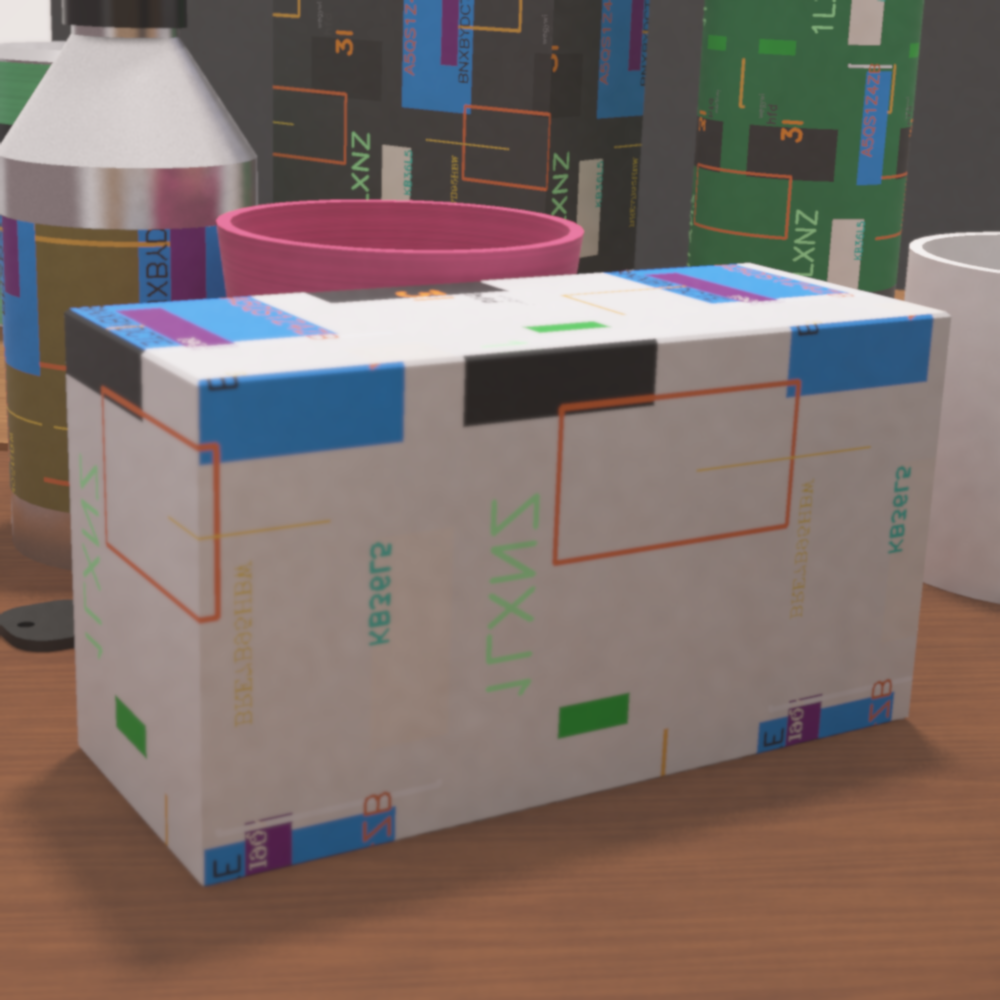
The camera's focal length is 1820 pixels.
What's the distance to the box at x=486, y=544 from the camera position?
0.314 meters
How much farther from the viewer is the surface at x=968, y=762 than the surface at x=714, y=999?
0.087 meters
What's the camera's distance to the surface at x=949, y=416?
0.454 meters
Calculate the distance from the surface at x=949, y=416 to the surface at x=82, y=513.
0.225 meters
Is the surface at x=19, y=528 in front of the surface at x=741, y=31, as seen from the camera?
yep
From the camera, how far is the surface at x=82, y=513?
0.334 meters
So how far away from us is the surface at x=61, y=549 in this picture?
0.454 meters
